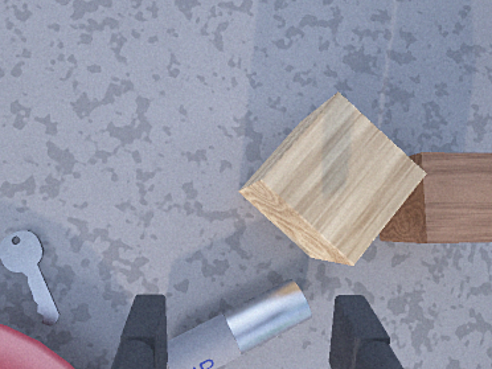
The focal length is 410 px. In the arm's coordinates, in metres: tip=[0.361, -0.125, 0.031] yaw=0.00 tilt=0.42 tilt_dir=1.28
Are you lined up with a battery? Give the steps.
Battery: at (237, 332)
Spot straight below the gripper: (220, 293)
Error right in the picture ≈ 0.005 m
Error up in the picture ≈ -0.014 m
Picture right, in the arm's axes = (cos(yaw), sin(yaw)) = (cos(0.00), sin(0.00)) = (1.000, 0.000)
Picture up, in the arm's axes = (-sin(yaw), cos(yaw)) = (0.000, 1.000)
Move = error right × picture right + error up × picture up = 0.005 × (1.000, 0.000) + (-0.014) × (0.000, 1.000) = (0.005, -0.014) m
New position = tip + move = (0.361, -0.125) + (0.005, -0.014) = (0.366, -0.139) m
Distance to move = √(0.005² + (-0.014)²) = 0.015 m
Lined up (within 0.02 m)? 0.015 < 0.02, so yes
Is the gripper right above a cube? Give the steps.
Cube: at (333, 183)
Spot straight below the gripper: (220, 293)
Error right in the picture ≈ 0.040 m
Error up in the picture ≈ 0.052 m
Picture right, in the arm's axes = (cos(yaw), sin(yaw)) = (cos(0.00), sin(0.00)) = (1.000, 0.000)
Picture up, in the arm's axes = (-sin(yaw), cos(yaw)) = (0.000, 1.000)
Move = error right × picture right + error up × picture up = 0.040 × (1.000, 0.000) + 0.052 × (0.000, 1.000) = (0.040, 0.052) m
New position = tip + move = (0.361, -0.125) + (0.040, 0.052) = (0.401, -0.073) m
Distance to move = √(0.040² + 0.052²) = 0.066 m
Lined up (within 0.02 m)? 0.066 ≥ 0.02, so no
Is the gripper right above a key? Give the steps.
Key: at (29, 266)
Spot straight below the gripper: (220, 293)
Error right in the picture ≈ -0.092 m
Error up in the picture ≈ 0.015 m
Picture right, in the arm's axes = (cos(yaw), sin(yaw)) = (cos(0.00), sin(0.00)) = (1.000, 0.000)
Picture up, in the arm's axes = (-sin(yaw), cos(yaw)) = (0.000, 1.000)
Move = error right × picture right + error up × picture up = -0.092 × (1.000, 0.000) + 0.015 × (0.000, 1.000) = (-0.092, 0.015) m
New position = tip + move = (0.361, -0.125) + (-0.092, 0.015) = (0.269, -0.110) m
Distance to move = √((-0.092)² + 0.015²) = 0.093 m
Lined up (within 0.02 m)? 0.093 ≥ 0.02, so no
